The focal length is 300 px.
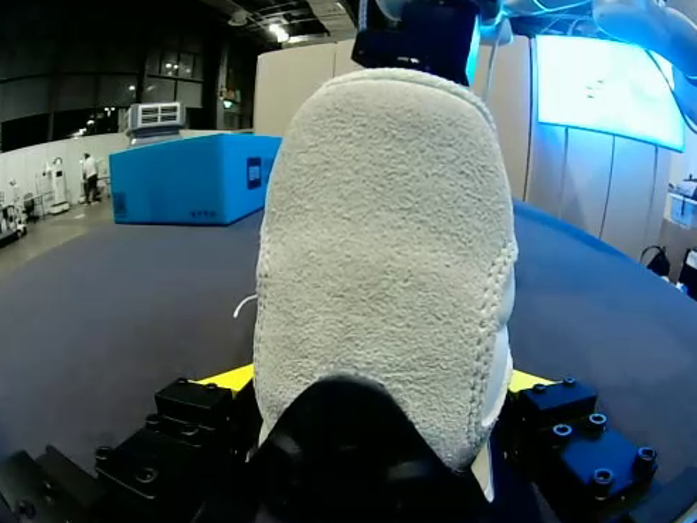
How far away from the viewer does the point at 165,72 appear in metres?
4.26

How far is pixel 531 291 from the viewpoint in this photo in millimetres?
235

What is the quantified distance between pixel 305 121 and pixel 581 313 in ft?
0.83

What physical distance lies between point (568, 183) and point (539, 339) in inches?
91.58

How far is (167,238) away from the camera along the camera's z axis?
1.232 ft

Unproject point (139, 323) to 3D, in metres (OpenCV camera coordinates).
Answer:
(-0.155, 0.046, 0.178)

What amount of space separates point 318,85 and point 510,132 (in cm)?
163.8

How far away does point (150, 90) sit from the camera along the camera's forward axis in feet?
13.56

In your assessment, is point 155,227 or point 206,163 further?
point 155,227

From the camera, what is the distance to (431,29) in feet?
0.62

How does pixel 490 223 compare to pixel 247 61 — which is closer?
pixel 490 223

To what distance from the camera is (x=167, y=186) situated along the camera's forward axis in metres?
0.42

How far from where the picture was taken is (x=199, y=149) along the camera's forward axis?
1.290ft

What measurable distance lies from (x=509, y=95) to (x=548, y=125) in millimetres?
365

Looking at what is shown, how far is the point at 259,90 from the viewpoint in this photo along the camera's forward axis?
2.42 metres

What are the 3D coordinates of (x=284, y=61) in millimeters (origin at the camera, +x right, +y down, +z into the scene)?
(-639, -1821, 2271)

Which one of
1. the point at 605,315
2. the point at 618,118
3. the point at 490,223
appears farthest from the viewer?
the point at 618,118

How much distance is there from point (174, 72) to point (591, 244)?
22.493 feet

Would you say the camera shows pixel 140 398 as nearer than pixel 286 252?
No

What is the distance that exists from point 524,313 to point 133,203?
2.003 ft

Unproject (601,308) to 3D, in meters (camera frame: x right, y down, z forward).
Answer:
(0.223, 0.044, 0.194)

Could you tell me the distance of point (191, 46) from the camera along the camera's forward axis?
447.8 cm

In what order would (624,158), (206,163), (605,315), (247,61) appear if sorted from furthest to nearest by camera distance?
(247,61), (624,158), (206,163), (605,315)
